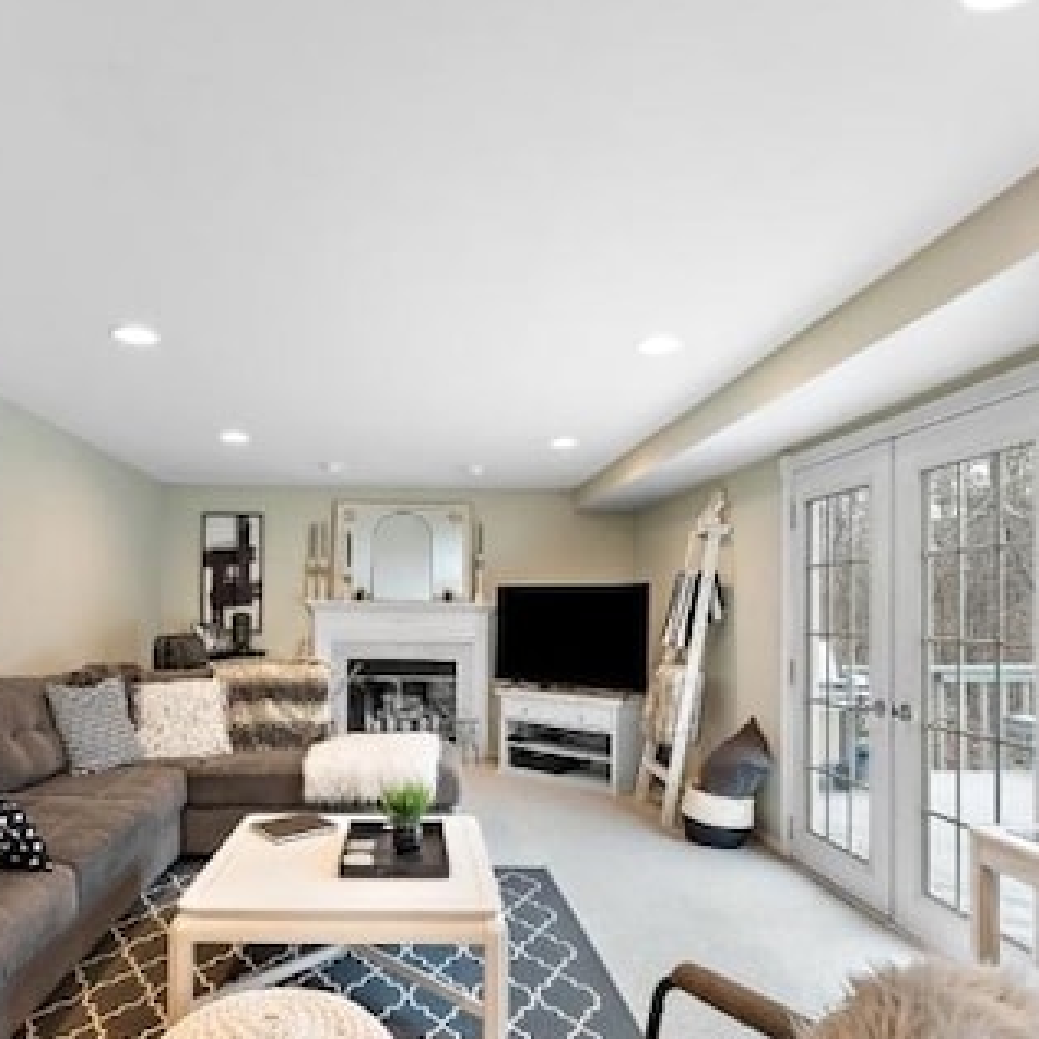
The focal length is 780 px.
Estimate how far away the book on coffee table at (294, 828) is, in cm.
275.1
